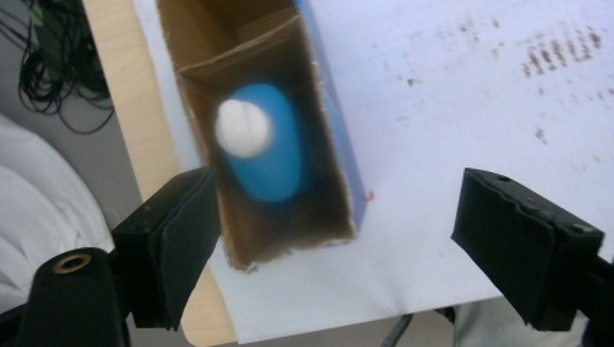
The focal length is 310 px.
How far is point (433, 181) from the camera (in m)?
0.348
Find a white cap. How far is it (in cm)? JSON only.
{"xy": [244, 127], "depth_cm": 18.1}
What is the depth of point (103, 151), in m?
1.180
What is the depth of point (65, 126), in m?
1.208
